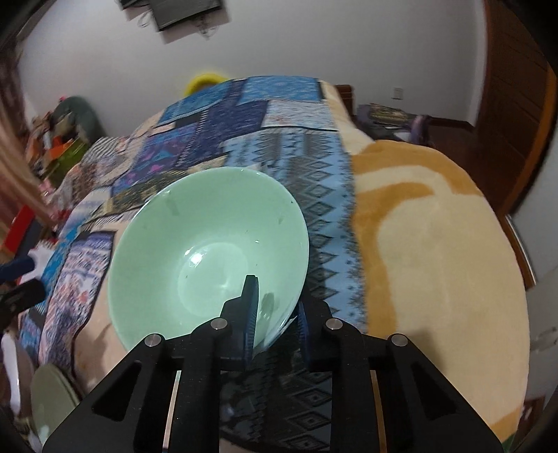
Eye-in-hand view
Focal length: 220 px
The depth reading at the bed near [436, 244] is 12 cm.
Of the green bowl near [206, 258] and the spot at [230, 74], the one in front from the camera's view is the green bowl near [206, 258].
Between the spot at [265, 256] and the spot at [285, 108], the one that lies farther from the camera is the spot at [285, 108].
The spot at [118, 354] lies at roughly 13 cm from the camera.
